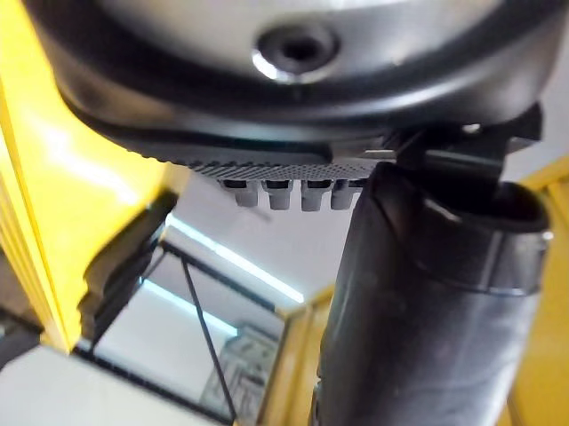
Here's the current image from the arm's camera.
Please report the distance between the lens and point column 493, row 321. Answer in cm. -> 4.7 cm.
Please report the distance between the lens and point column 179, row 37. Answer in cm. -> 3.9 cm.
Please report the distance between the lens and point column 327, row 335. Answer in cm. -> 8.1 cm.
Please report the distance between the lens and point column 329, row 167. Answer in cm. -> 7.1 cm.
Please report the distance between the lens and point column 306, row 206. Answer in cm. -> 14.2 cm.
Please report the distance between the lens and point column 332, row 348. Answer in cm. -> 7.3 cm.
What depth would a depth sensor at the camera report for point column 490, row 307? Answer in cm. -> 4.6 cm.
